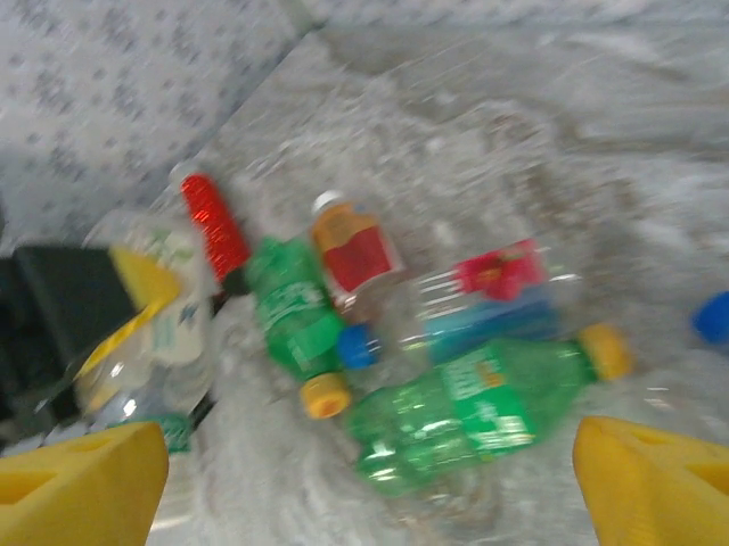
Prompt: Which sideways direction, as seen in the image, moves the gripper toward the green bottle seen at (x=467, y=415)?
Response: right

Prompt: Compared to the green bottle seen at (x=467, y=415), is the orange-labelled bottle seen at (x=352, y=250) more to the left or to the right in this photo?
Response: left

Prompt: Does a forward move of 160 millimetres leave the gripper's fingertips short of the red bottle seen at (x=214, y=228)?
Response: yes

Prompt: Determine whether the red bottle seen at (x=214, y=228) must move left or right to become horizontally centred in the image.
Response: right

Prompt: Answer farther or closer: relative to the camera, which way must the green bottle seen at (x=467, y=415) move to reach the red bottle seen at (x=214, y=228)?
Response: farther

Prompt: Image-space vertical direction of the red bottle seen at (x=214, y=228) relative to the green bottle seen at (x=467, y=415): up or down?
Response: up

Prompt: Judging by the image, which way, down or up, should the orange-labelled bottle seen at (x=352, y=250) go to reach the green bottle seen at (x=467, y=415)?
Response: down

